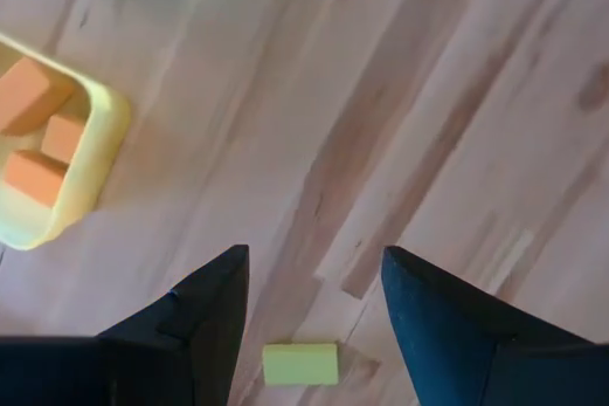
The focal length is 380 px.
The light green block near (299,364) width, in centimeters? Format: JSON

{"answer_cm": 3.3}

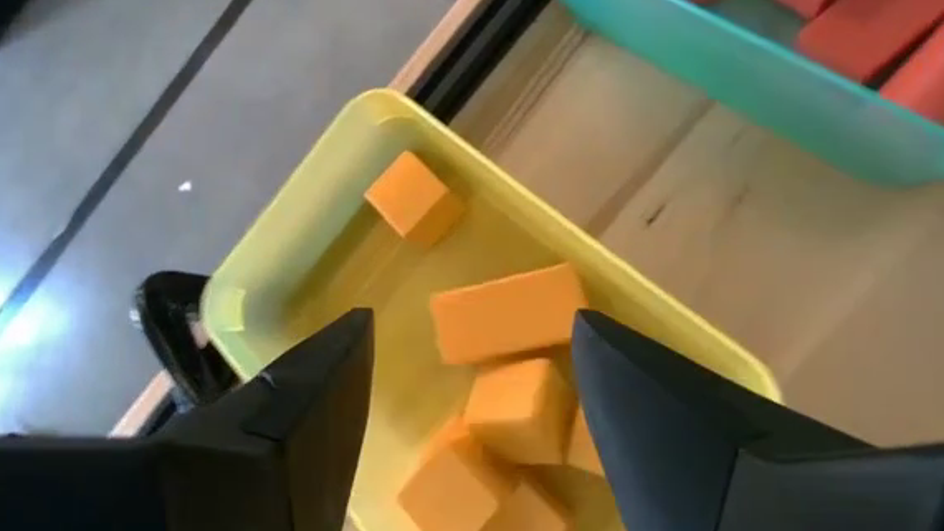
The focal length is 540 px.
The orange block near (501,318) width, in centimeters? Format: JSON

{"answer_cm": 2.8}

